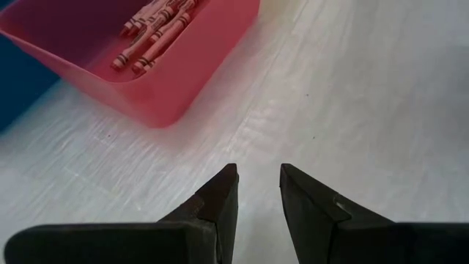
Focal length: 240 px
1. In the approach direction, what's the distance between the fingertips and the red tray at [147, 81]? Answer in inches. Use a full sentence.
To be level with the red tray at [147, 81], the gripper must still advance 1.5 in.
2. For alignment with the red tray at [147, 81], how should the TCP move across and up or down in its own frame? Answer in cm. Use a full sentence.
To line the gripper up with the red tray at [147, 81] in its own frame, it should move 6.0 cm to the left and 3.9 cm up.
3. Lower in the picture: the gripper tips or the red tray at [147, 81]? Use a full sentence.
In the picture, the gripper tips appear lower than the red tray at [147, 81].
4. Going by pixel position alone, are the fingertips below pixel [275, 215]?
No.
